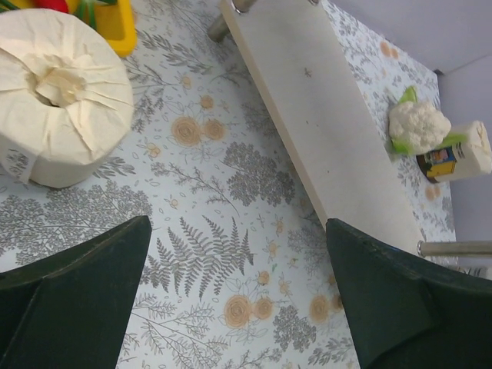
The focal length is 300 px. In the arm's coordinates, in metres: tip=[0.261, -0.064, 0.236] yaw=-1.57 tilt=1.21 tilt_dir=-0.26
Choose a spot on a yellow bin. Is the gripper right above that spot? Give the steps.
Yellow bin: at (113, 18)
Spot straight below the gripper: (126, 246)
Error right in the picture ≈ -0.049 m
Error up in the picture ≈ 0.226 m
Picture right, in the arm's axes = (cos(yaw), sin(yaw)) = (cos(-1.57), sin(-1.57)) = (0.001, -1.000)
Picture up, in the arm's axes = (-sin(yaw), cos(yaw)) = (1.000, 0.001)
Move = error right × picture right + error up × picture up = -0.049 × (0.001, -1.000) + 0.226 × (1.000, 0.001) = (0.226, 0.049) m
New position = tip + move = (0.261, -0.064) + (0.226, 0.049) = (0.487, -0.015) m
Distance to move = √(0.226² + 0.049²) = 0.231 m
Lined up (within 0.02 m)? 0.231 ≥ 0.02, so no
